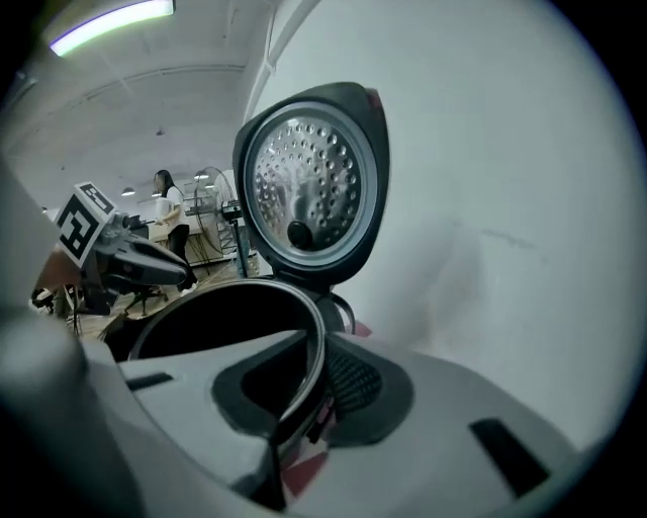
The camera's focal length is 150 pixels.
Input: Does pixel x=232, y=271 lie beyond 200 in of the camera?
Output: no
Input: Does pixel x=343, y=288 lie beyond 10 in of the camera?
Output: yes
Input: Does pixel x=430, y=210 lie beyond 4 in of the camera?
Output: yes
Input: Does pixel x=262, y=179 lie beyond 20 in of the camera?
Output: no
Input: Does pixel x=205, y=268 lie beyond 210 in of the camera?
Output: no
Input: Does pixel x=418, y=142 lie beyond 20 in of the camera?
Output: no
